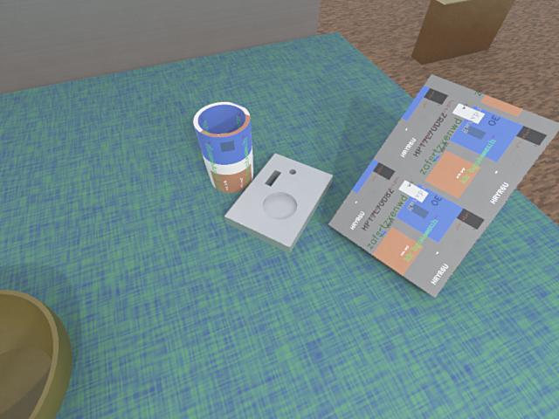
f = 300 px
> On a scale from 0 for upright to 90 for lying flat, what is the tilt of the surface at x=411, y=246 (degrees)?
Approximately 56°
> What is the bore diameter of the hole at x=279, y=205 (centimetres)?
Approximately 4.1 cm
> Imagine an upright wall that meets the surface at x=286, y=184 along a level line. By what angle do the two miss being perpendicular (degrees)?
Approximately 0°
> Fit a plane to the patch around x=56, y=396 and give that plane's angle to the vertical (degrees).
Approximately 8°
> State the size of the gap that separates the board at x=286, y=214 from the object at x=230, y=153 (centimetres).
Approximately 0.7 cm
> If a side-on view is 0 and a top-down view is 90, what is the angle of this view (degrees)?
Approximately 53°
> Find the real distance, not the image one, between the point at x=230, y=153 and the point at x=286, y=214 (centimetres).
Approximately 9.6 cm
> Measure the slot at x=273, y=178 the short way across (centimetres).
Approximately 1.0 cm
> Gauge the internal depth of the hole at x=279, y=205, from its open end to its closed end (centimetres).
Approximately 0.6 cm
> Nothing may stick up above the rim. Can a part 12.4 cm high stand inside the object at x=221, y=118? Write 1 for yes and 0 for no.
0
